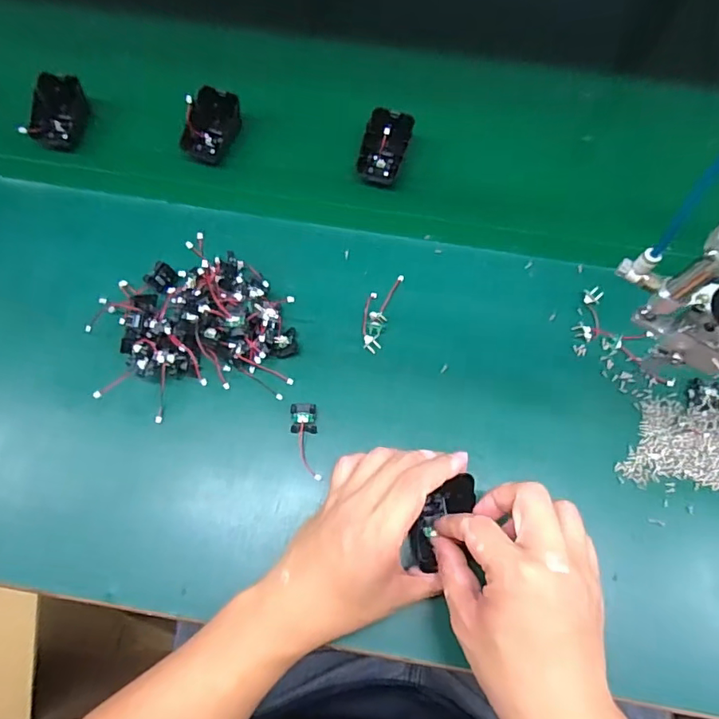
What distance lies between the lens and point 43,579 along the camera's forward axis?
1.278 feet

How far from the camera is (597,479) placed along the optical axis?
0.423 metres

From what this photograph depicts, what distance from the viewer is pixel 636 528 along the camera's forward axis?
16.16 inches

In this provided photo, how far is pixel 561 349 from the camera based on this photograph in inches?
18.09

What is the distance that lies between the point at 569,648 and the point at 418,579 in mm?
107

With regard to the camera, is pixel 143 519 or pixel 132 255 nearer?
pixel 143 519

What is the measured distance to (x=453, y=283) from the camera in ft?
1.562

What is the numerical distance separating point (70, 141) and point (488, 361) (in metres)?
0.465

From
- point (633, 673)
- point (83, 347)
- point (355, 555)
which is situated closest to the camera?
point (355, 555)

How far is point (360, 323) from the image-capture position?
0.463m

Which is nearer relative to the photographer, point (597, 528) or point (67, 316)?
point (597, 528)

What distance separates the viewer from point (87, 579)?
391mm

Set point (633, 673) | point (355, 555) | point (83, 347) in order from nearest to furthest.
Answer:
point (355, 555)
point (633, 673)
point (83, 347)

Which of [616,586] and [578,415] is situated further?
[578,415]

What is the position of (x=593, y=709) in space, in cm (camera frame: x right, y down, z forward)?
(12.8, 19.1, 28.7)

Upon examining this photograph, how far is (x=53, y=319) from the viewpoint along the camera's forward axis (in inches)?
18.33

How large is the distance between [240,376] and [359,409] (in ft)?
0.347

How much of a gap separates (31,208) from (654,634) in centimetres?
63.4

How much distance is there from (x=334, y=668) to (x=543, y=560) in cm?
28.6

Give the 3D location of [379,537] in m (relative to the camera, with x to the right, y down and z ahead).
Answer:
(0.013, 0.114, 0.336)

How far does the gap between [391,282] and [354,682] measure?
0.377m

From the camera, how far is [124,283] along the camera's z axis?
0.473 m

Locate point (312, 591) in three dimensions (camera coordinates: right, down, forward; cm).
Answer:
(-3.0, 15.2, 34.3)
